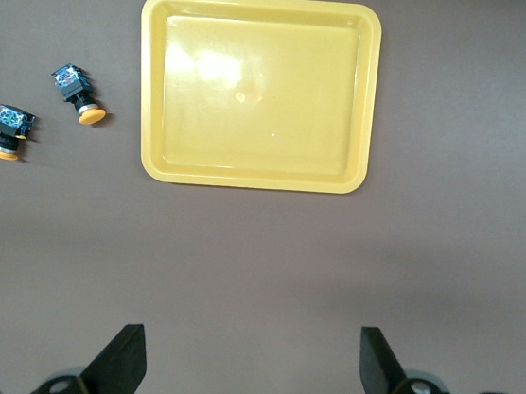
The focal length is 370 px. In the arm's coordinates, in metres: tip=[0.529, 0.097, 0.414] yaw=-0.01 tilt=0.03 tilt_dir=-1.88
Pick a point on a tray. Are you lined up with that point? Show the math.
Tray: at (257, 84)
Going straight down, the gripper lands at: (273, 200)
Error right in the picture ≈ -0.021 m
Error up in the picture ≈ 0.176 m
Picture right, in the arm's axes = (cos(yaw), sin(yaw)) = (cos(-0.01), sin(-0.01)) = (1.000, -0.010)
Picture up, in the arm's axes = (-sin(yaw), cos(yaw)) = (0.010, 1.000)
Move = error right × picture right + error up × picture up = -0.021 × (1.000, -0.010) + 0.176 × (0.010, 1.000) = (-0.019, 0.176) m
New position = tip + move = (0.529, 0.097) + (-0.019, 0.176) = (0.510, 0.273) m
Distance to move = √((-0.019)² + 0.176²) = 0.177 m
Lined up (within 0.02 m)? 0.177 ≥ 0.02, so no
